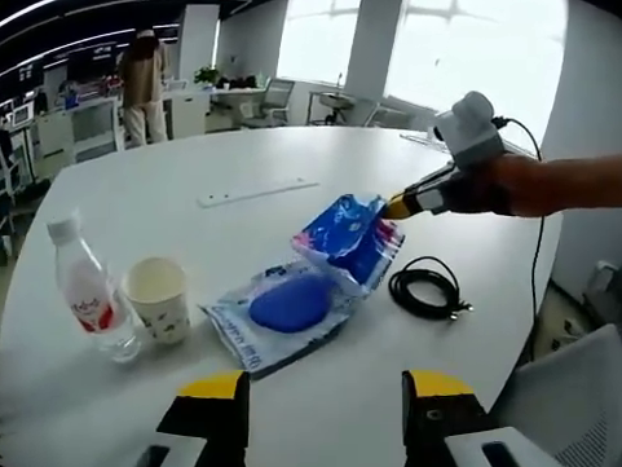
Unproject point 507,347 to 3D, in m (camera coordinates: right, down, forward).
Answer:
(0.286, 0.161, 0.298)

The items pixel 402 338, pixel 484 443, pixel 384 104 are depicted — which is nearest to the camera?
pixel 484 443

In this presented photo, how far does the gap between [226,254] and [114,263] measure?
0.195 metres

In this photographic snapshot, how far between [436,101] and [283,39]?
3.047m

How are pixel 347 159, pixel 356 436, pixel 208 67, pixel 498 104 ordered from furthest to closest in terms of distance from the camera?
pixel 208 67
pixel 498 104
pixel 347 159
pixel 356 436

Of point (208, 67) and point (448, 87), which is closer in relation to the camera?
point (448, 87)

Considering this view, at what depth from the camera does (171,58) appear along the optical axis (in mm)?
4348

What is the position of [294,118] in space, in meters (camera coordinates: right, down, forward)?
(-0.228, -1.484, 3.309)

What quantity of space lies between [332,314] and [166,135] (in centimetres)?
289.7

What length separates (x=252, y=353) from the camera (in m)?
0.259

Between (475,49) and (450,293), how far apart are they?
2.653 meters

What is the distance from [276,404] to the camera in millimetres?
226

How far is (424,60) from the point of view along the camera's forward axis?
7.293 feet

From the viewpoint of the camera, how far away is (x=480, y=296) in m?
0.387

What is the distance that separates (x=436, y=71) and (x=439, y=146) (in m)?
1.405

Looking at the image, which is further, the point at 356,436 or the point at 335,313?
the point at 335,313

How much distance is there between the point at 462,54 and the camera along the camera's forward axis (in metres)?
1.904

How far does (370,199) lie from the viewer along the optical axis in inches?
13.90

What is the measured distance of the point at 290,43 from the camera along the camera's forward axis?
3.748 meters

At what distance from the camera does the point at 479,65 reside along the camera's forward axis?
5.974 ft

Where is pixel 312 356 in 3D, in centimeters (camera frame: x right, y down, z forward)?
(0.0, 13.4, 27.9)

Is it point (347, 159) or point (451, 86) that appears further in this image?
point (451, 86)

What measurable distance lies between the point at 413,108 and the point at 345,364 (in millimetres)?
2799
